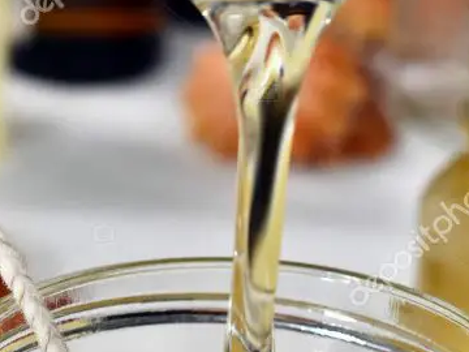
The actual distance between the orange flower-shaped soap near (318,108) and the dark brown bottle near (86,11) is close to 2.4 in.
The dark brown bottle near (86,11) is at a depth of 20.2 in.
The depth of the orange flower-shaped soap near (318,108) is 19.0 in.
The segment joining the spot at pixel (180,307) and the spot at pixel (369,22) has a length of 8.6 in.
